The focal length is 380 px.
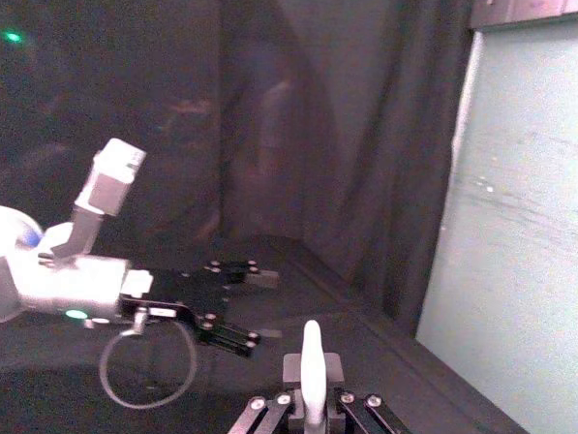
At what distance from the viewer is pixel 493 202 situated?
2.530 ft

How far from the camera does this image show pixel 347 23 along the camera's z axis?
2.519 feet

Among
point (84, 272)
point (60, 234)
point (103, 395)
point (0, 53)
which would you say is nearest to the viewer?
point (60, 234)

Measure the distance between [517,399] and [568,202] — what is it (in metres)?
0.392

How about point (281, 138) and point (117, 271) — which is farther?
point (281, 138)

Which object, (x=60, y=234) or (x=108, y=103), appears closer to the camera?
(x=60, y=234)

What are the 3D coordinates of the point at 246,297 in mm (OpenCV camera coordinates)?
(-70, 132, 621)

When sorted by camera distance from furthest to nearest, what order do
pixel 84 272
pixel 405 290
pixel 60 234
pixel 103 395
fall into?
pixel 405 290
pixel 103 395
pixel 84 272
pixel 60 234

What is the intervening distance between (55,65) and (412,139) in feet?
2.345

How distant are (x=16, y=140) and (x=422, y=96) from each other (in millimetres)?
805

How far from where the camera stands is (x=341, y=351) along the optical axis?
50.8cm

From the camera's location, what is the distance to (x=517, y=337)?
2.407 feet

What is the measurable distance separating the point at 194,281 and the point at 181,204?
47.2 cm

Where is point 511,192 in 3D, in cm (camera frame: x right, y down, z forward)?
(42.9, -4.8, 73.5)

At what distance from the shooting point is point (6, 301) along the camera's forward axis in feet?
1.110

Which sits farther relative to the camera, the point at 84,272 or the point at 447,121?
the point at 447,121

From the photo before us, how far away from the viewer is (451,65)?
2.573 ft

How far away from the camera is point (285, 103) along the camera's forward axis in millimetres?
809

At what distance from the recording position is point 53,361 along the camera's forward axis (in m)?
0.430

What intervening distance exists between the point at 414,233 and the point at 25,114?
2.703 feet

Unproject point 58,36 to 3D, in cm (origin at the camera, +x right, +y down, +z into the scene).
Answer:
(-40.6, -31.9, 66.6)

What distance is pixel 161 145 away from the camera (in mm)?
776

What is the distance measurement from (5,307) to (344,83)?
0.700 m
